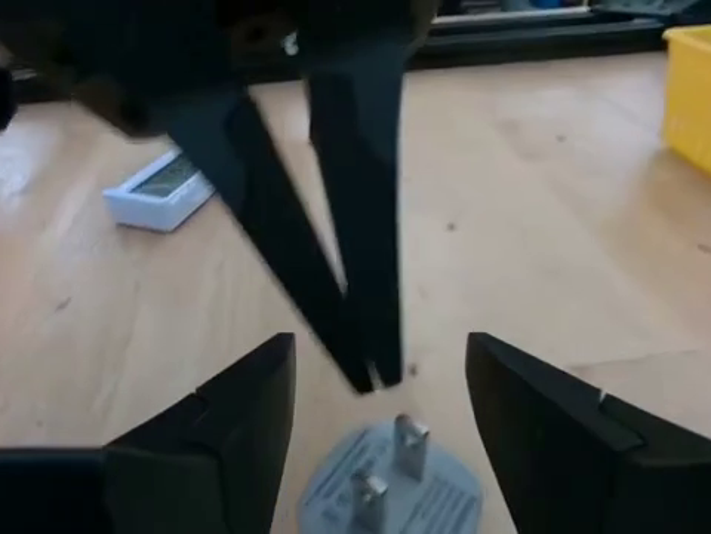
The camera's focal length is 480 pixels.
Question: whats closer to the camera pixel (202, 100) or pixel (676, 380)
Tell me briefly.
Answer: Between pixel (202, 100) and pixel (676, 380), the one more in the foreground is pixel (202, 100).

Question: whats closer to the camera pixel (507, 281) or pixel (698, 424)
Tell me briefly.
Answer: Between pixel (507, 281) and pixel (698, 424), the one more in the foreground is pixel (698, 424).

Question: whats closer to the camera pixel (221, 399) or pixel (89, 361)
Tell me briefly.
Answer: Between pixel (221, 399) and pixel (89, 361), the one more in the foreground is pixel (221, 399).

